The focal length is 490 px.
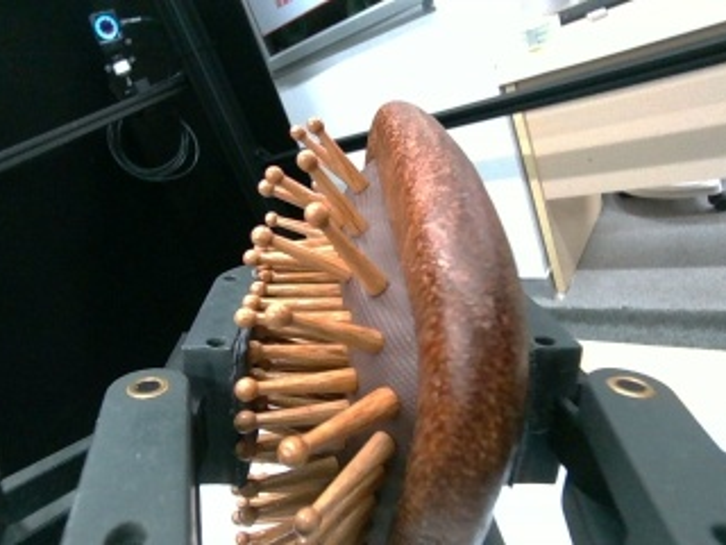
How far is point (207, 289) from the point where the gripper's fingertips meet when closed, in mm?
1601

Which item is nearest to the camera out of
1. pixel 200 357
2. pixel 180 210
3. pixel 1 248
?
pixel 200 357

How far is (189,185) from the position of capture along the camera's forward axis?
1521mm

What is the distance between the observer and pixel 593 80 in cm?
95.0

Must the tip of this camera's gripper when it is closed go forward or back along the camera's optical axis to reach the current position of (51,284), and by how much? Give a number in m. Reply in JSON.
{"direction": "forward", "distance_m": 1.104}

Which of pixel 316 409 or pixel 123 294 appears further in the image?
pixel 123 294

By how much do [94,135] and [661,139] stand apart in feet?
4.821

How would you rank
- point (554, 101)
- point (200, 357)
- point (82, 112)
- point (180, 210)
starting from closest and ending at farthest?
1. point (200, 357)
2. point (554, 101)
3. point (82, 112)
4. point (180, 210)

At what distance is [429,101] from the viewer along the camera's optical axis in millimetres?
1417

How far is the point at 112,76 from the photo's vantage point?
131.5cm

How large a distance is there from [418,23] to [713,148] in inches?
30.07

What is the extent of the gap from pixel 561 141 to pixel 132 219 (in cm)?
122.3

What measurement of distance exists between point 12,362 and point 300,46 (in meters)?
1.208

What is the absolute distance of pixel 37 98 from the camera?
1172 mm

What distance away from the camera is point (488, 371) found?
6.0 centimetres

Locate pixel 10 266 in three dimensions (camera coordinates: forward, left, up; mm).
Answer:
(1135, 874, 14)

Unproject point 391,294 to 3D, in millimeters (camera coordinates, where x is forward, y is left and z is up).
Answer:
(84, -5, -4)

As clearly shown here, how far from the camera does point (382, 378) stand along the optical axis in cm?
7.9

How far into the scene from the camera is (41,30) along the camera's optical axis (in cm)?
117.8

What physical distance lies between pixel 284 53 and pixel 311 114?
21.0cm

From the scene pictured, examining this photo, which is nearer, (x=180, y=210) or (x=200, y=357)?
(x=200, y=357)

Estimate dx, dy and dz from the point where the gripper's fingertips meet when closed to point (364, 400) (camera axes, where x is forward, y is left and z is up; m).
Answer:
(-0.037, -0.003, -0.013)

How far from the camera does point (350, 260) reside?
86 mm

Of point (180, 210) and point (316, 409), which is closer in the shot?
point (316, 409)

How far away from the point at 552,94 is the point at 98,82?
115.4cm

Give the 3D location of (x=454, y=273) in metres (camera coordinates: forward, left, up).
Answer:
(0.064, -0.011, 0.000)

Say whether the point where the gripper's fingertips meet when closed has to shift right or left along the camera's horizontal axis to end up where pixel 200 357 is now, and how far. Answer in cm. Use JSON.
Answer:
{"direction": "left", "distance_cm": 2.3}
